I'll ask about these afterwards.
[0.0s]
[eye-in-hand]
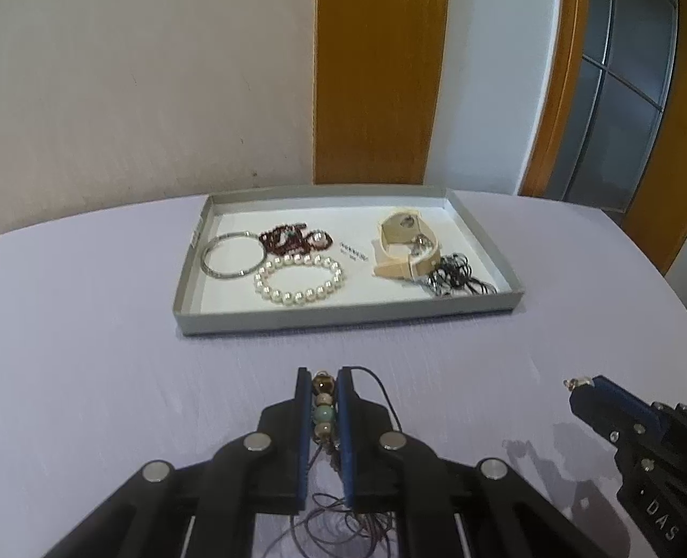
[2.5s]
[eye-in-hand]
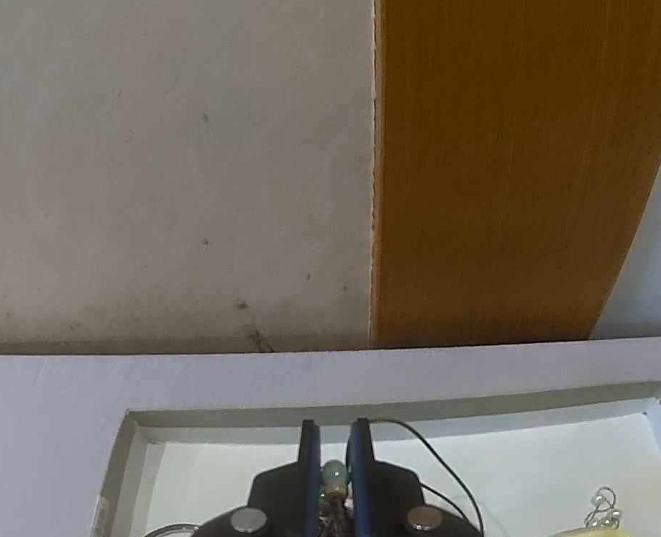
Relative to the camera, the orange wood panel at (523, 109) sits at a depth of 18.5 cm.
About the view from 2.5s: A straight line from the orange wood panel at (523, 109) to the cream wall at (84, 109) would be 21.7 cm long.
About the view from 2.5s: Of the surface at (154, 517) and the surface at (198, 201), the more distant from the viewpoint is the surface at (198, 201).
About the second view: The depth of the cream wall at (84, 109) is 19.5 cm.
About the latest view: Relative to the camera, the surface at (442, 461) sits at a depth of 20.0 cm.
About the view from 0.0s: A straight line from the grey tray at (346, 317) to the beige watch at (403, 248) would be 12.8 cm long.
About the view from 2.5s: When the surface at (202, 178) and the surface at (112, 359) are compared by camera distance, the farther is the surface at (112, 359).
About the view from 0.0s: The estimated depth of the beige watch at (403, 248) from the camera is 34.6 cm.
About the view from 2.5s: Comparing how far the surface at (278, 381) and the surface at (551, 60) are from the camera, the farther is the surface at (278, 381).
